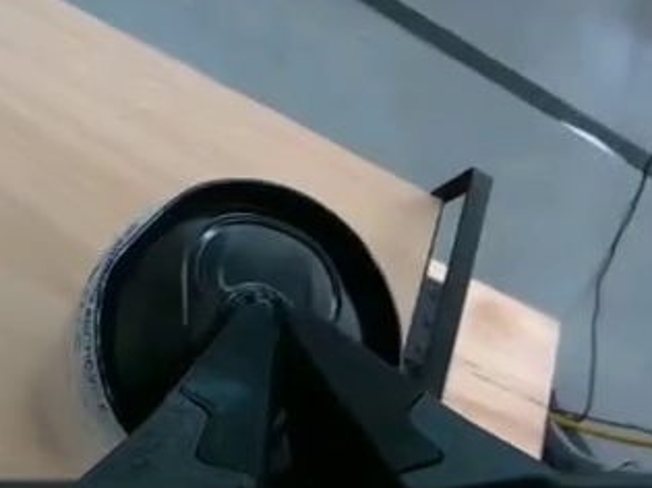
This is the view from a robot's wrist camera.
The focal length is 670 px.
Distance of the surface at x=326, y=147 from the lens? A rough figure will do. Don't use digits.
=> Three hundred twenty-six millimetres
Depth of the dark can at x=158, y=311 from the viewer? A rough figure will do. Don't use digits.
=> One hundred nineteen millimetres
Is the surface at x=212, y=9 or the surface at x=50, y=46 the nearer one?
=> The surface at x=50, y=46
Distance, the dark can at x=158, y=311 to the surface at x=340, y=402? A rough figure will do. Don't use digits.
=> Fifty-five millimetres
Camera distance of the surface at x=340, y=402? A rough figure will do. Don't use digits.
=> Seventy-five millimetres
